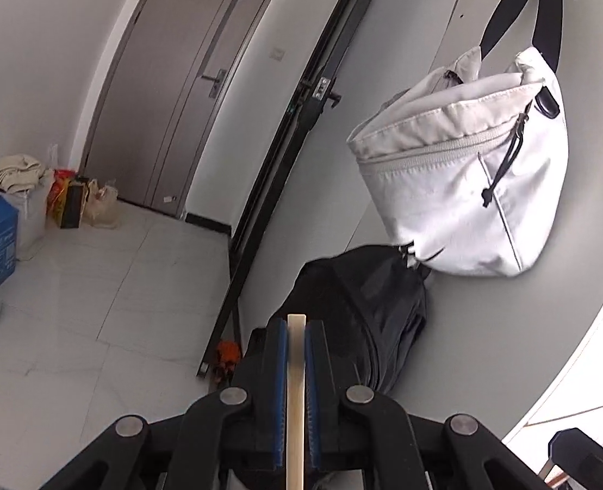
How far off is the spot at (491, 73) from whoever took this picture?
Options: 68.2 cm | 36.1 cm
36.1 cm
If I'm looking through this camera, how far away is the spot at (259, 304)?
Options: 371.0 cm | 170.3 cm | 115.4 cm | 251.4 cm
115.4 cm
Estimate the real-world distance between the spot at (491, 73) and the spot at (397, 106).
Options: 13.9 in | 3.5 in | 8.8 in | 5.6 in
8.8 in
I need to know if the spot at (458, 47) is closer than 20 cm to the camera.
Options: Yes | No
No
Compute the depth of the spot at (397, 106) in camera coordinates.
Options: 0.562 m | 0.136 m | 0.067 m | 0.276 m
0.276 m
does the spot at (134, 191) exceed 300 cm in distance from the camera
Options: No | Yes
No
